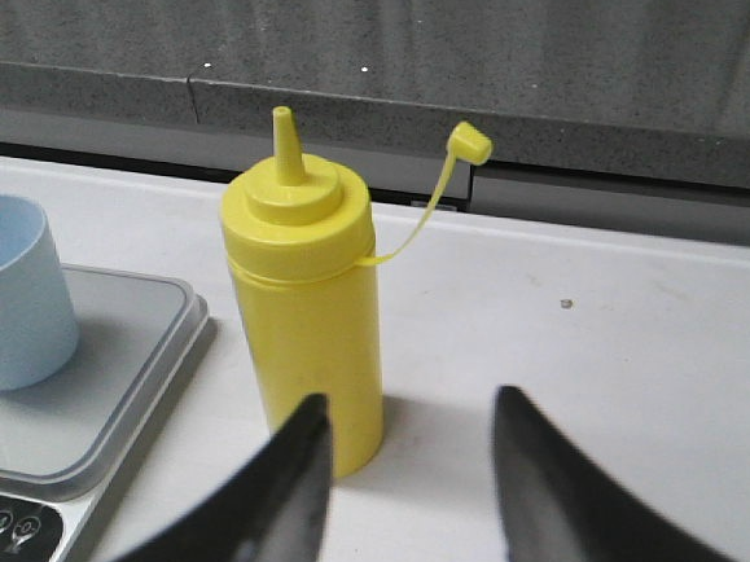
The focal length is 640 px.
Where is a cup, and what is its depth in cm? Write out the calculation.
Position in the image: (39, 325)
Opposite edges: (39, 206), (39, 380)
Size in pixels = 380 - 206 = 174 px
True size: about 9.2 cm
Depth = focal length * true size / size in pixels = 640 * 9.2 / 174 = 33.8 cm
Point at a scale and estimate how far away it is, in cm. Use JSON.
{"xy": [70, 427], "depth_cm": 32.3}
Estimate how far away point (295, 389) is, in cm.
28.1
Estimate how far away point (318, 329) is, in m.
0.258
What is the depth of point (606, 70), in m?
0.512
